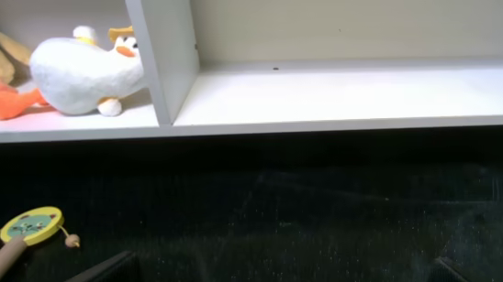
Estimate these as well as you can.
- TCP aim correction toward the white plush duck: 0.194 m left, then 0.016 m up
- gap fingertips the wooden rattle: 0.314 m
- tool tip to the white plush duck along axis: 0.216 m
